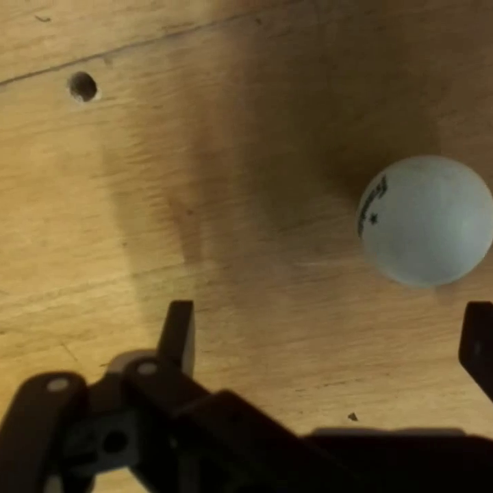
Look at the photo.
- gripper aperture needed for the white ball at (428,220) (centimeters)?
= 4
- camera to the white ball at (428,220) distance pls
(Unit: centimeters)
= 14
